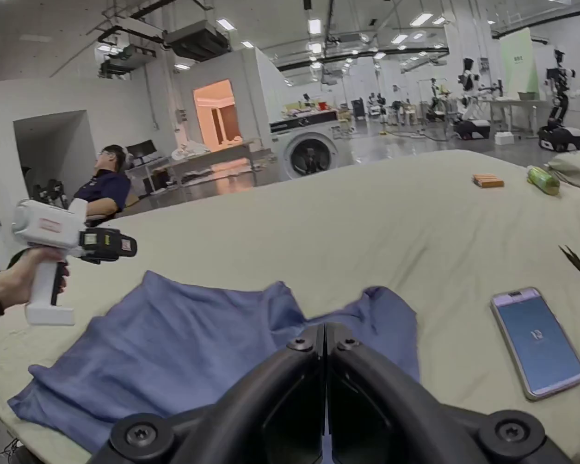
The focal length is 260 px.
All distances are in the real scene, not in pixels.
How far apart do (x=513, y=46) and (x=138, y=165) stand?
27.823 ft

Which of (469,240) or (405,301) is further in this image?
(469,240)

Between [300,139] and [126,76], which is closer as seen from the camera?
[300,139]

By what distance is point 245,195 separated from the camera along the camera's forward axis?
1.093 m

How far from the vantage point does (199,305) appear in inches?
17.50

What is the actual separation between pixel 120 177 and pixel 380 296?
1874 mm

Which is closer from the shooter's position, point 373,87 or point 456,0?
point 456,0

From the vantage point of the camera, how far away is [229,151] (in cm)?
219.1

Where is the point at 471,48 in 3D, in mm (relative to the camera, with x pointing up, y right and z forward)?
(4694, 4485, 4473)

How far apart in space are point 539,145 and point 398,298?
441.7 cm

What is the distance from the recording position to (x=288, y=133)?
2103 millimetres

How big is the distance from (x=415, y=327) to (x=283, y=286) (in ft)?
0.679

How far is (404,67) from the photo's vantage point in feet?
21.275

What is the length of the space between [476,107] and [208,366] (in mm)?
5447

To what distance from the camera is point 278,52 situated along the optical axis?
23.470 ft

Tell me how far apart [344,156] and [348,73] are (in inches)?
252.25

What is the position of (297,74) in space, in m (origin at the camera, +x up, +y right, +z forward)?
(4.885, 0.103, 7.254)

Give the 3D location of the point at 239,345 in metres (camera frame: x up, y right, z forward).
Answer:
(-0.155, -0.072, 0.341)

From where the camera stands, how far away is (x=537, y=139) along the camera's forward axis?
9.844 ft

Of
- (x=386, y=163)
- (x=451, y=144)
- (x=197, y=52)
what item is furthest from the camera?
(x=197, y=52)

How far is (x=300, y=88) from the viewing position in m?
7.574

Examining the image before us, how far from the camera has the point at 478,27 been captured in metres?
4.116

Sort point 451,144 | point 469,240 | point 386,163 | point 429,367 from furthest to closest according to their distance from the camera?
point 451,144 → point 386,163 → point 469,240 → point 429,367
